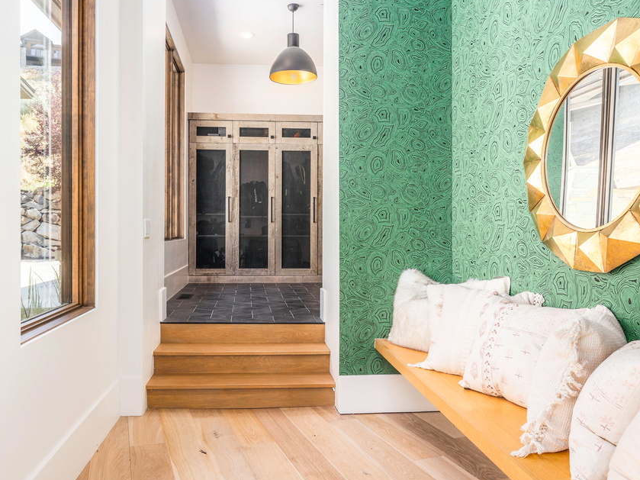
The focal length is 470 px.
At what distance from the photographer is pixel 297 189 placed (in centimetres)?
542

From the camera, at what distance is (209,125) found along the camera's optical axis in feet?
17.5

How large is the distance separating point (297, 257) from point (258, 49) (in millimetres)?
2470

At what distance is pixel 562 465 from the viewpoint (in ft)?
3.97

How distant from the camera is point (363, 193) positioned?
2483 millimetres

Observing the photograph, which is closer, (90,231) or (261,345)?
(90,231)

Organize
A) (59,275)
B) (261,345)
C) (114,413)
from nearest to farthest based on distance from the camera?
(59,275) → (114,413) → (261,345)

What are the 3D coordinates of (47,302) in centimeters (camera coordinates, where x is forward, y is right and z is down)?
(185, -106, 24)

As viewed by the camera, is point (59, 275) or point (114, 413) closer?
point (59, 275)

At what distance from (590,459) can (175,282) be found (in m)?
3.96

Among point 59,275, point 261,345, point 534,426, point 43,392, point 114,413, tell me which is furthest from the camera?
point 261,345

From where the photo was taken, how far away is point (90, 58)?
7.13 ft

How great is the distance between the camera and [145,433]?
229 cm

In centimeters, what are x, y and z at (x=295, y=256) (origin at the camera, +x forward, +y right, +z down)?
(545, -28, 18)

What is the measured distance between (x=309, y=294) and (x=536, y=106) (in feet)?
9.50

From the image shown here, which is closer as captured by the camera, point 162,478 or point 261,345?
point 162,478

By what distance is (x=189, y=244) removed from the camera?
5360 millimetres

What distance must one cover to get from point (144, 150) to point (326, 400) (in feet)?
5.53

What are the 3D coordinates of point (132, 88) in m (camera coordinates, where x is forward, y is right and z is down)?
(2.47, -0.98, -0.79)

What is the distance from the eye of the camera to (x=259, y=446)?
214cm

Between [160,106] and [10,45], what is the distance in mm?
1559

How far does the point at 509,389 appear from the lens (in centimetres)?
158

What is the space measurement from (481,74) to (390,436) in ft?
5.80
